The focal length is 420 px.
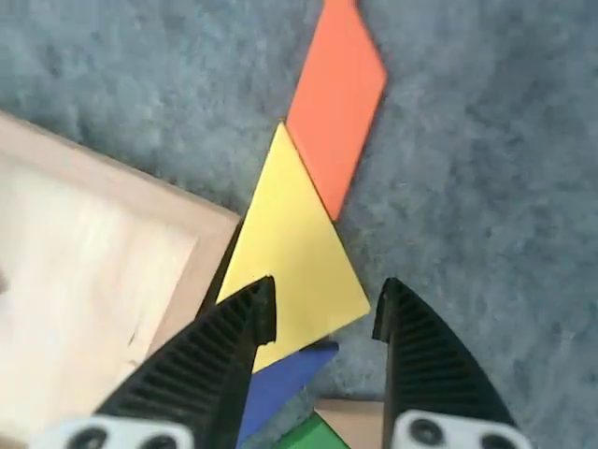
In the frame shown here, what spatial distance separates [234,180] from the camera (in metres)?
0.145

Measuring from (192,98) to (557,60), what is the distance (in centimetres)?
12.3

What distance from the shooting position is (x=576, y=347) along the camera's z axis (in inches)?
6.59

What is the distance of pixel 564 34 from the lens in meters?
0.143

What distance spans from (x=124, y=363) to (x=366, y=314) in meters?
0.089

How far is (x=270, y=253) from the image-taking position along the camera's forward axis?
5.62 inches

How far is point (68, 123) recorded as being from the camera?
0.138 meters

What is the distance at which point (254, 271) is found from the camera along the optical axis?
0.472ft

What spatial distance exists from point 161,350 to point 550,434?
6.61 inches

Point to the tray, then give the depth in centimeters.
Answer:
(139, 197), 13.4 centimeters

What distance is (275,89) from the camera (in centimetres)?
14.0

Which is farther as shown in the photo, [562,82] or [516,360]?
[516,360]

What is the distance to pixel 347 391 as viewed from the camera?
0.164 m

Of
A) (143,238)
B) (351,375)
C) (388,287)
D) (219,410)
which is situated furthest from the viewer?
(351,375)

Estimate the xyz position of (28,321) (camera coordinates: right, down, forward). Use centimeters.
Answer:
(-9.2, 3.5, 14.7)

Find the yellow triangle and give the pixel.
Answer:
[291, 243]

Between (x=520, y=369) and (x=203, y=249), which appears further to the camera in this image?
(x=520, y=369)

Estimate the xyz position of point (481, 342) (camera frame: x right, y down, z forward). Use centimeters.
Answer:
(7.2, 4.7, 16.4)

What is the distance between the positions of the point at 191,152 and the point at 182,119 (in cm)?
1.1
